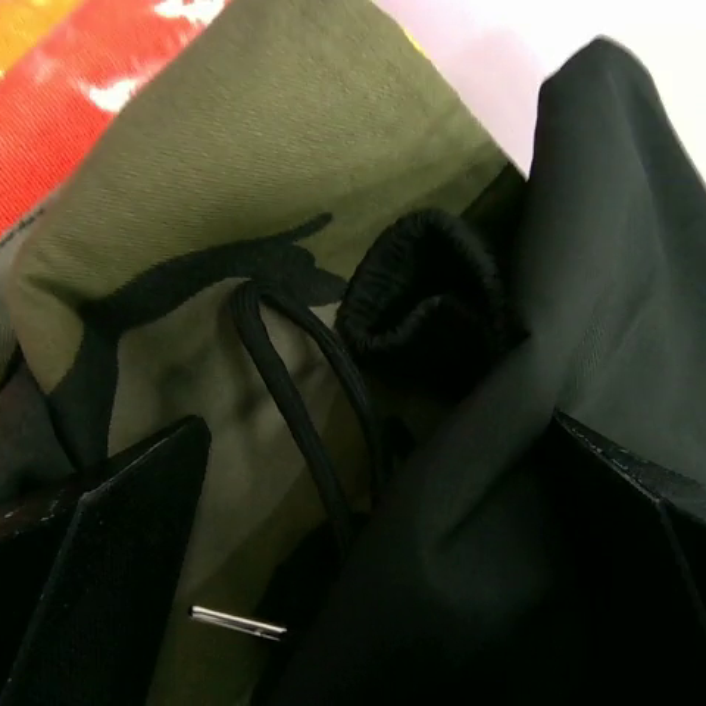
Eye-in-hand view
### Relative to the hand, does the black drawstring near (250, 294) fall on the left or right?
To center on the black drawstring near (250, 294), the arm must translate left.

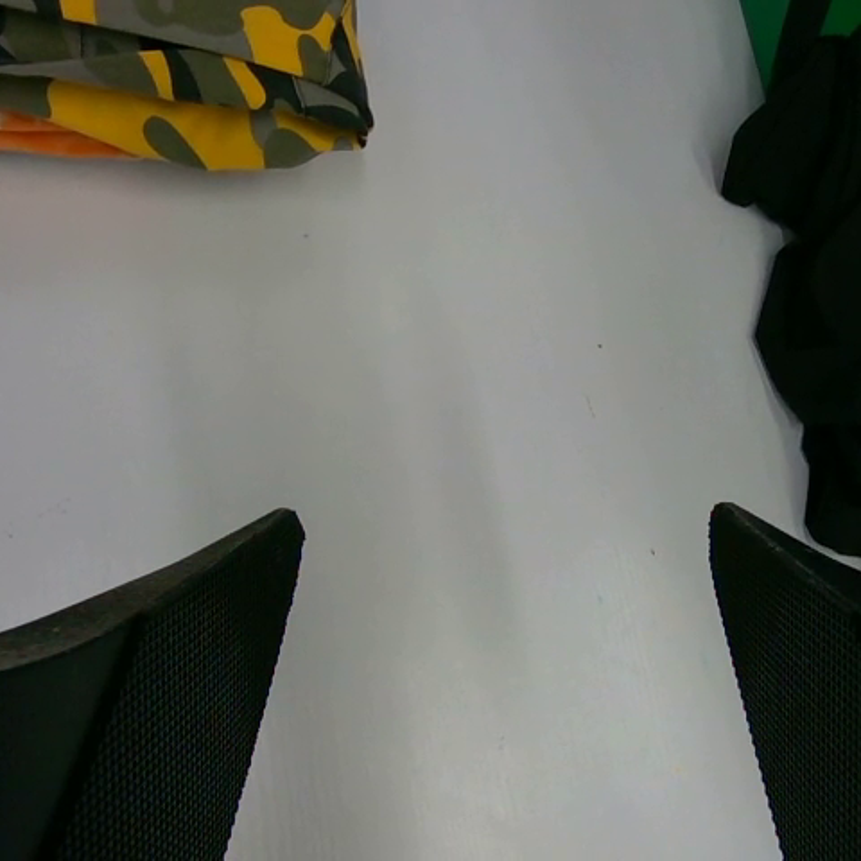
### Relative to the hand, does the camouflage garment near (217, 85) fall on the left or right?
To center on the camouflage garment near (217, 85), the arm must translate left.

